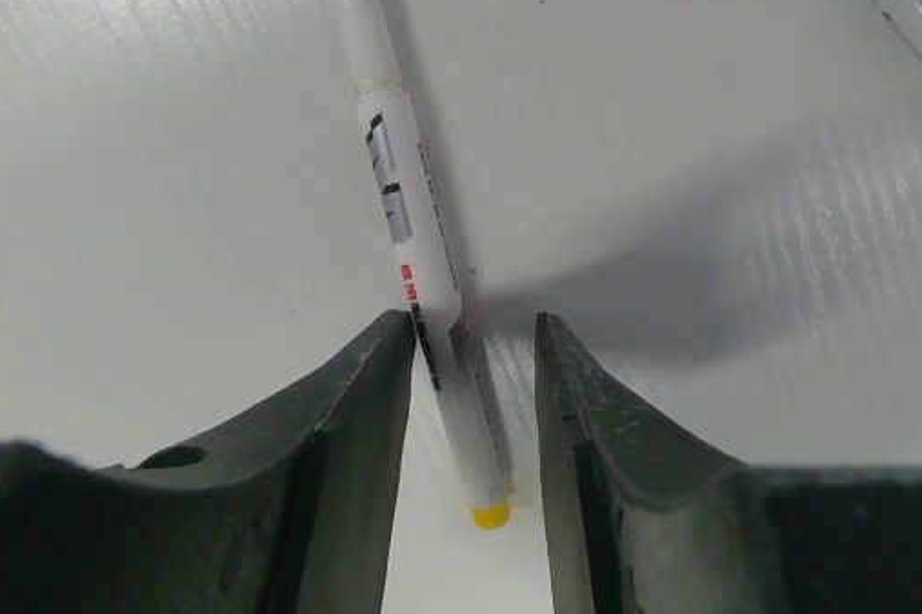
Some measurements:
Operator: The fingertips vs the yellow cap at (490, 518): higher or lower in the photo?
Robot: higher
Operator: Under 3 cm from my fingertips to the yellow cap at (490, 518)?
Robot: nope
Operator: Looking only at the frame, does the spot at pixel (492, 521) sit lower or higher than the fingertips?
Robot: lower
